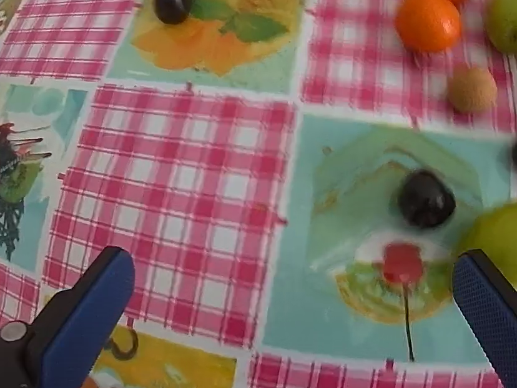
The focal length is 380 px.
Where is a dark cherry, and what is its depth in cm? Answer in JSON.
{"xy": [427, 203], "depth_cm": 14.6}
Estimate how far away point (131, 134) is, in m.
0.197
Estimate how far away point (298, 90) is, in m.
0.194
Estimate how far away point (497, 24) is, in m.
0.178
